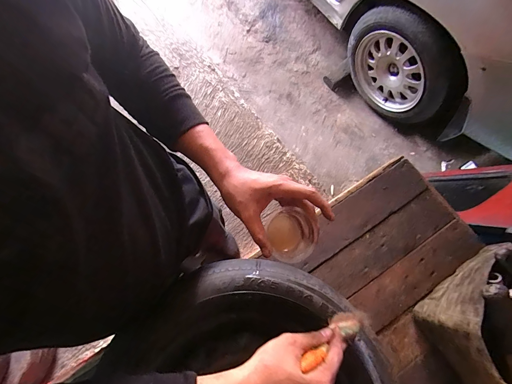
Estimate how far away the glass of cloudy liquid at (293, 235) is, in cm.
40.4
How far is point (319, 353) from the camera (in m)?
0.379
